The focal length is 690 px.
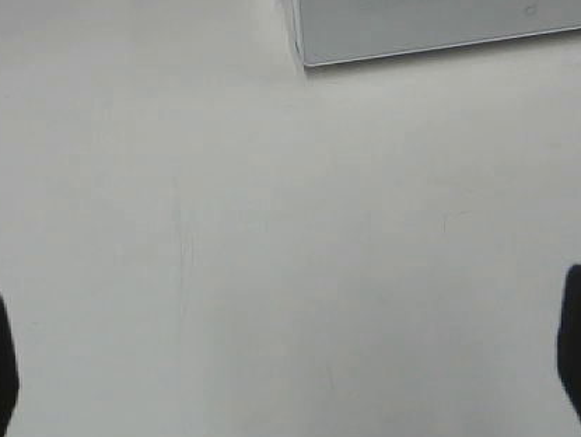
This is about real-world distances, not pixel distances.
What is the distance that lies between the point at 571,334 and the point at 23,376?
14.18 inches

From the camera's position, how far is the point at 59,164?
0.510m

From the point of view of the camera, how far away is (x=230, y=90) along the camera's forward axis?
1.779 ft

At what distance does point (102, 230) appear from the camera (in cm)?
46.9

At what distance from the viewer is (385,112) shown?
1.674 feet

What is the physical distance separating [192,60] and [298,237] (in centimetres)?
20.5

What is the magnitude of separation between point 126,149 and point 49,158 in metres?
0.057

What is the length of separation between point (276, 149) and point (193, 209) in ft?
0.249

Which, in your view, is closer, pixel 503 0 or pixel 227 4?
pixel 503 0

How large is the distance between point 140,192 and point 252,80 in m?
0.133

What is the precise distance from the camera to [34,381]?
0.408 metres

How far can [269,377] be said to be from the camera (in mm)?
395

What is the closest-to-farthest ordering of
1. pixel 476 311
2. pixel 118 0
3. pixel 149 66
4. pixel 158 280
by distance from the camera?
pixel 476 311, pixel 158 280, pixel 149 66, pixel 118 0

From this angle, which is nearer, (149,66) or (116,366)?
(116,366)

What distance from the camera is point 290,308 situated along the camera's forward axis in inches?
16.52

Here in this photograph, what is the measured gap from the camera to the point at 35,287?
0.446m

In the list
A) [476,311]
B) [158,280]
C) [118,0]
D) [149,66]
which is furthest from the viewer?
[118,0]

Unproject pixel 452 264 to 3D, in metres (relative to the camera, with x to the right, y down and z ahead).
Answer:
(0.099, 0.028, 0.428)

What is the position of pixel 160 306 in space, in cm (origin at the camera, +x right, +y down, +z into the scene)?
(-8.0, 5.3, 42.9)

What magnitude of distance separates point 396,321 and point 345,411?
6.0 cm

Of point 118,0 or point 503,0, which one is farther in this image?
point 118,0

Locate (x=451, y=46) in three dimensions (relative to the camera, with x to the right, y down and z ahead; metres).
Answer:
(0.124, -0.132, 0.523)

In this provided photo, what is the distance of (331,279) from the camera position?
43.0 centimetres
